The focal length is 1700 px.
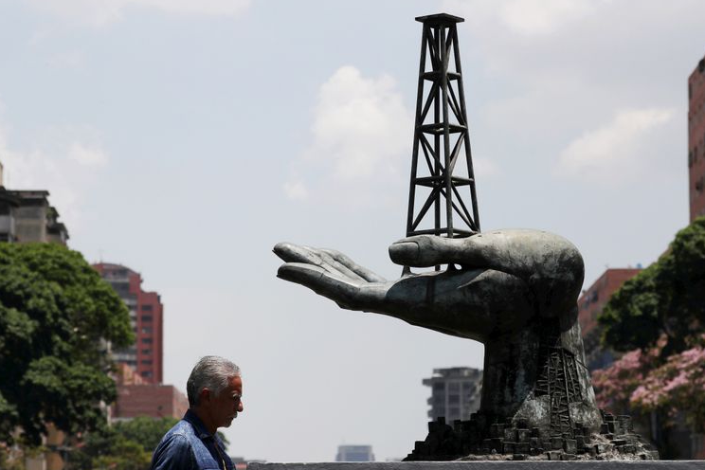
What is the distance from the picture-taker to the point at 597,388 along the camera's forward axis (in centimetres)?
7363

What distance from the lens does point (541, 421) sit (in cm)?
1532

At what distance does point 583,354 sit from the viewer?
16.0 meters

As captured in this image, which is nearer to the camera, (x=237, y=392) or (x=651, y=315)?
(x=237, y=392)

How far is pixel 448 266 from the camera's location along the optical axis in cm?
1585

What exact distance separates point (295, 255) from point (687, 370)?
40816mm

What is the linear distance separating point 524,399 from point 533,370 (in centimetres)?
30

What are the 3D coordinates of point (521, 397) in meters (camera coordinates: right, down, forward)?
(1.55, 1.48, 15.51)

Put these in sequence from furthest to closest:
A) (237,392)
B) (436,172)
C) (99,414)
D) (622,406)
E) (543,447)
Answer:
1. (622,406)
2. (99,414)
3. (436,172)
4. (543,447)
5. (237,392)

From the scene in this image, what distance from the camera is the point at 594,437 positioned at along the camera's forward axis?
15.3 meters

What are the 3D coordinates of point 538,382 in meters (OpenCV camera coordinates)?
(1.71, 1.35, 15.57)

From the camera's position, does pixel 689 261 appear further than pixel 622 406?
No

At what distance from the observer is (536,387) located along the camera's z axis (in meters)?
15.6

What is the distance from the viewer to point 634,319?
63123 millimetres

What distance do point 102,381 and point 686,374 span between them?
2005cm

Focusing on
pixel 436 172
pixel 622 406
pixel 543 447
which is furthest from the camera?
pixel 622 406

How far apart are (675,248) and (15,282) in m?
23.1

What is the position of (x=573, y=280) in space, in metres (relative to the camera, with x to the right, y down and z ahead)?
(2.04, 0.42, 15.66)

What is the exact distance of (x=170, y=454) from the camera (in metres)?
8.20

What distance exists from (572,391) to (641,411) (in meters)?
44.3

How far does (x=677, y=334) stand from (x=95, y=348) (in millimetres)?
24792

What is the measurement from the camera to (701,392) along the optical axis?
5369cm

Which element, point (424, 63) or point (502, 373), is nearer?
point (502, 373)
